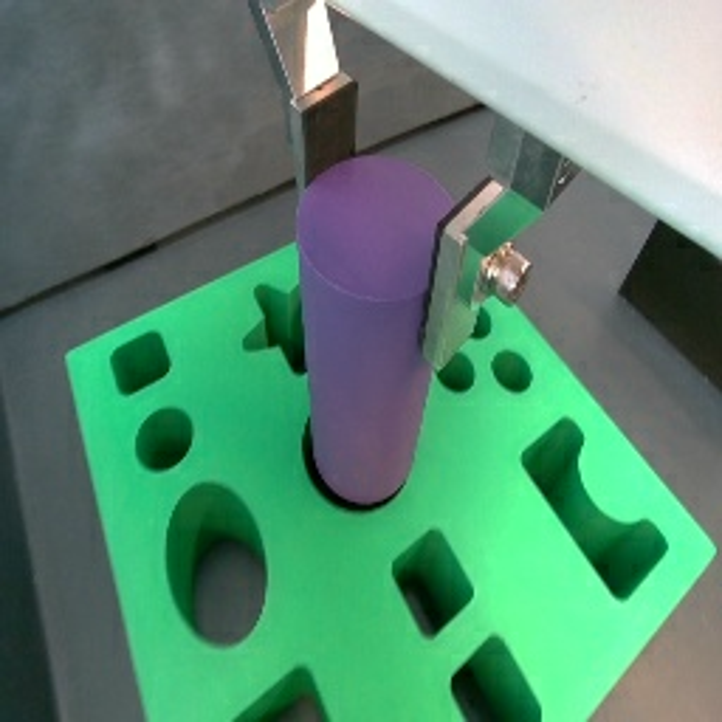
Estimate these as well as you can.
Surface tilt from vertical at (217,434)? 90 deg
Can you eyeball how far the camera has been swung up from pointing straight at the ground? 39 deg
